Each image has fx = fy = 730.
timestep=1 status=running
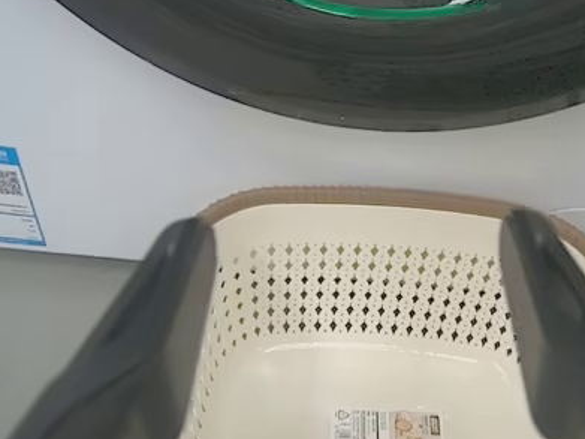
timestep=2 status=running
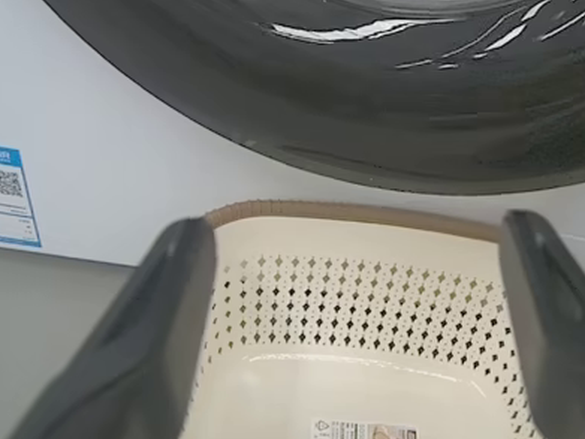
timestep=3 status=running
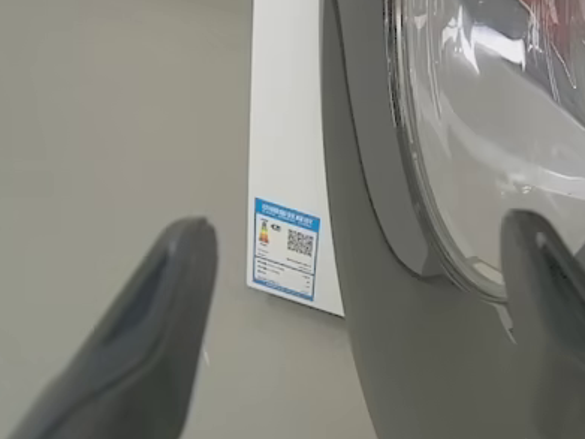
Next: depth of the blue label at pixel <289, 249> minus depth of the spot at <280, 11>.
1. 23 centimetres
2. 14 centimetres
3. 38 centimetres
2
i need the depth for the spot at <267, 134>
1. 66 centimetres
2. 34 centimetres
1
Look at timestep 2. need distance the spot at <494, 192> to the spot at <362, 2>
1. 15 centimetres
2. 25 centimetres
1
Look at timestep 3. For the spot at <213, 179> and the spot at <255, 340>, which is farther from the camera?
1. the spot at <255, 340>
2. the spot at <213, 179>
2
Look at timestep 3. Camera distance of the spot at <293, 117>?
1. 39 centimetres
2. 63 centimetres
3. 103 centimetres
2
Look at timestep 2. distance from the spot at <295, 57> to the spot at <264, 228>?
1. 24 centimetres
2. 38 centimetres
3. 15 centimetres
3
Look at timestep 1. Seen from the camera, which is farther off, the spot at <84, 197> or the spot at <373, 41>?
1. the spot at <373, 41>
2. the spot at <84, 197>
2
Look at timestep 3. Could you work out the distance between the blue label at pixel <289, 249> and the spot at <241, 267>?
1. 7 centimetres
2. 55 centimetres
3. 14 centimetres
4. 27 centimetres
3
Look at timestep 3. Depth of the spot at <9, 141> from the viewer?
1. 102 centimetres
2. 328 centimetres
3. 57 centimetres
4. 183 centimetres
1
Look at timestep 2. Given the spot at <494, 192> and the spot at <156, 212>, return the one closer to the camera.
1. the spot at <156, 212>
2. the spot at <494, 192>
2
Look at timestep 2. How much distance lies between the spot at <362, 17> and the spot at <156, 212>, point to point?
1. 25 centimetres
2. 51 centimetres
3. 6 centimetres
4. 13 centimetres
1
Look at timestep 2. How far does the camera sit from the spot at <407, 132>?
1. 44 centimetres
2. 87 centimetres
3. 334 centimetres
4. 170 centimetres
1
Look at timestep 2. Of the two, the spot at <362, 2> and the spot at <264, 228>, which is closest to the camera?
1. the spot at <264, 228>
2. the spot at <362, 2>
2
